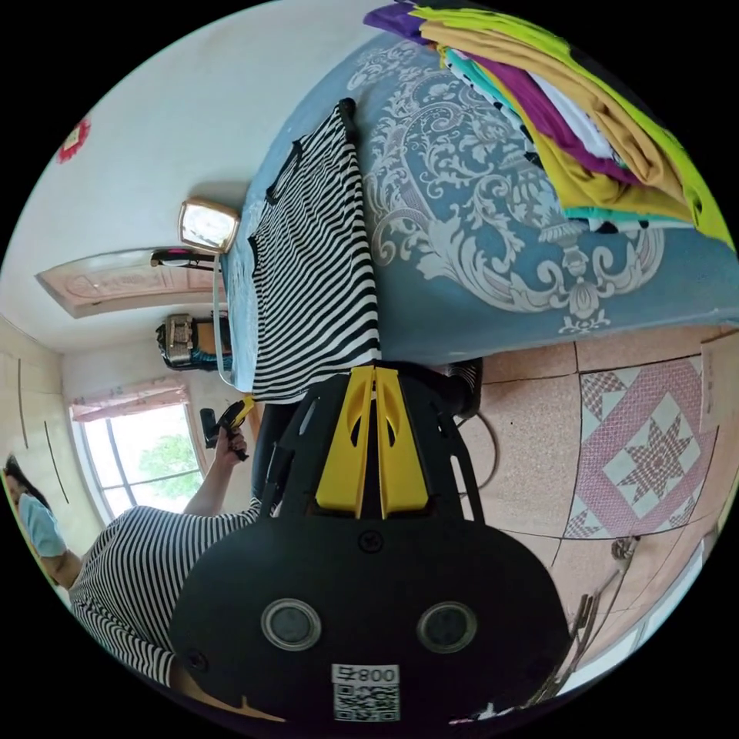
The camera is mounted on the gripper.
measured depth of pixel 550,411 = 55.6 cm
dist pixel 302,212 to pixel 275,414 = 49.8 cm
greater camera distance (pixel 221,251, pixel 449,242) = pixel 221,251
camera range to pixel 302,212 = 41.0 cm
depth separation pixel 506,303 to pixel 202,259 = 101.1 cm
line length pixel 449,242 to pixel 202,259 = 181.9 cm
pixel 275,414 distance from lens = 51.2 cm
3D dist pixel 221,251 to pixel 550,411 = 194.9 cm
